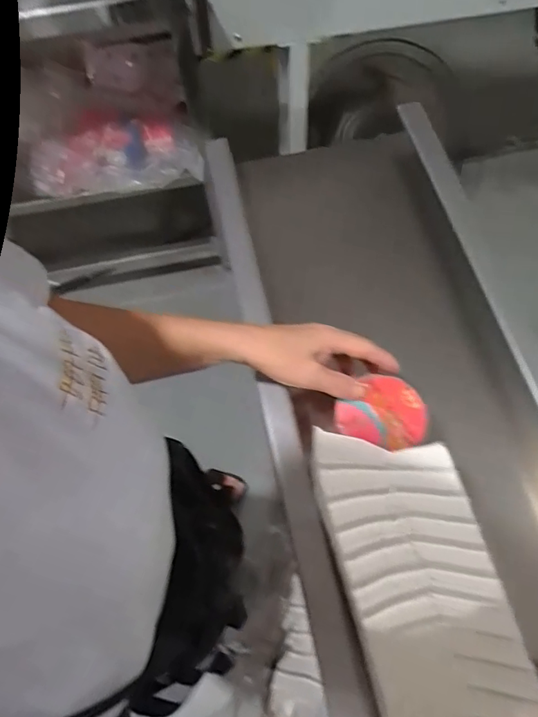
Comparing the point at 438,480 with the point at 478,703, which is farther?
the point at 438,480

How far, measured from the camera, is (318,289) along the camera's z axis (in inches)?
30.20

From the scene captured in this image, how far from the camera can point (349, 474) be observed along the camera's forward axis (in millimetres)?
433

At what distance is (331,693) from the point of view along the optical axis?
437 millimetres

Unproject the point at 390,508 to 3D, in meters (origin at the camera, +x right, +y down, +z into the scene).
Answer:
(0.099, 0.123, 0.422)

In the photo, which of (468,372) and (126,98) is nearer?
(468,372)

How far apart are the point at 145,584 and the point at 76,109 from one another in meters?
1.337

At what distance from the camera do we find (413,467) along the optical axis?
0.434m

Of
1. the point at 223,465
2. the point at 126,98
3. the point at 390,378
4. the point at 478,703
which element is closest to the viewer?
the point at 478,703

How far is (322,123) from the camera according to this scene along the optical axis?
1.617m

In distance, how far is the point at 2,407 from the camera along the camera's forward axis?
0.814 feet

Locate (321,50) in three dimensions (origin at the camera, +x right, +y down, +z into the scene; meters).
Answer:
(0.154, -0.905, 1.519)

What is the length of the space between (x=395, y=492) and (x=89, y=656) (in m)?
0.261

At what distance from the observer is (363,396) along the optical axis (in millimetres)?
485

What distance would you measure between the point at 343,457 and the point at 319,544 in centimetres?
10.1

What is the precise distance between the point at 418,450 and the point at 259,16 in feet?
3.225

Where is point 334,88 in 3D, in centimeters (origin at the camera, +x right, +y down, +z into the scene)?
(20.1, -83.2, 159.2)

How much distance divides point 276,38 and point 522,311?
1.180 metres

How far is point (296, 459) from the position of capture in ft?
1.666

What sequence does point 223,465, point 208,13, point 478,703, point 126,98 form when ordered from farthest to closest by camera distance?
point 126,98
point 208,13
point 223,465
point 478,703

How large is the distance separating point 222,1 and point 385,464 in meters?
1.011

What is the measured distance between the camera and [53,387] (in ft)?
0.912

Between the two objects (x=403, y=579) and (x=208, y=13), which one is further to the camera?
(x=208, y=13)
